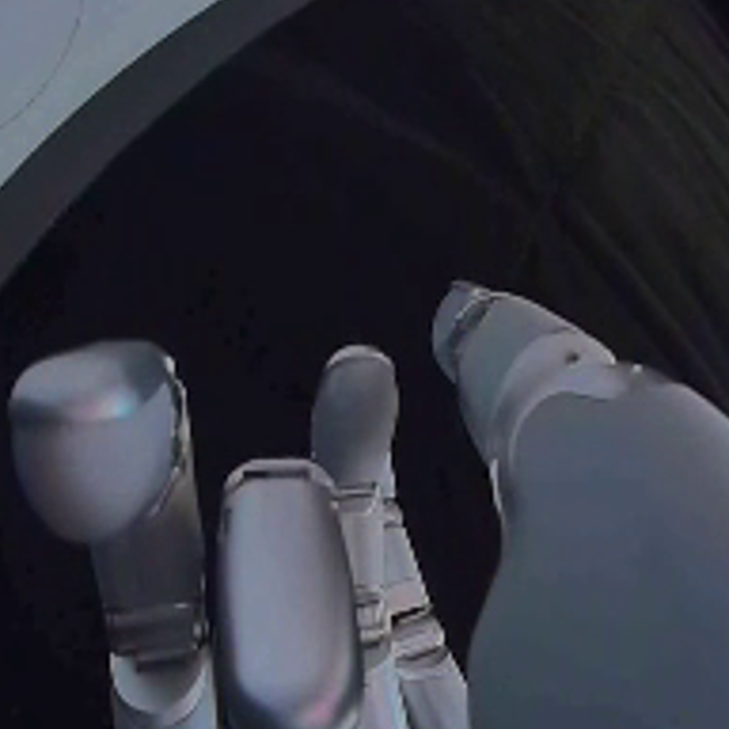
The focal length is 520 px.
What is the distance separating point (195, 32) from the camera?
0.29 metres

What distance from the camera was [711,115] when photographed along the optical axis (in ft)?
4.79

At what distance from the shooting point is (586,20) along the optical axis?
1220 millimetres

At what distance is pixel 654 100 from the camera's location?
1253 mm

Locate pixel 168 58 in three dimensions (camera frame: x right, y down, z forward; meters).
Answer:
(-0.118, -0.142, 0.283)

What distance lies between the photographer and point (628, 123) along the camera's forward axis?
112.4 centimetres

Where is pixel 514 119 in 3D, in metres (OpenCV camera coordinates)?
(0.261, -0.378, 0.916)

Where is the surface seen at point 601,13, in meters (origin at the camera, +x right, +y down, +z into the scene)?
(0.620, -0.854, 1.292)

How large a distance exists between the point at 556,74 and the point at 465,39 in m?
0.26

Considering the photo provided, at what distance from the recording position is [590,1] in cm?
128.5

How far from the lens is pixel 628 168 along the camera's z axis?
1052 millimetres

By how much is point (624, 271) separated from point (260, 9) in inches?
32.12

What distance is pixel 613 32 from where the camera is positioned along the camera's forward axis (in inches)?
50.55

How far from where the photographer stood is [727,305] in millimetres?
1068

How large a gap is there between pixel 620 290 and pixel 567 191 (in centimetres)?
18.3

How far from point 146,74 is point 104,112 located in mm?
31
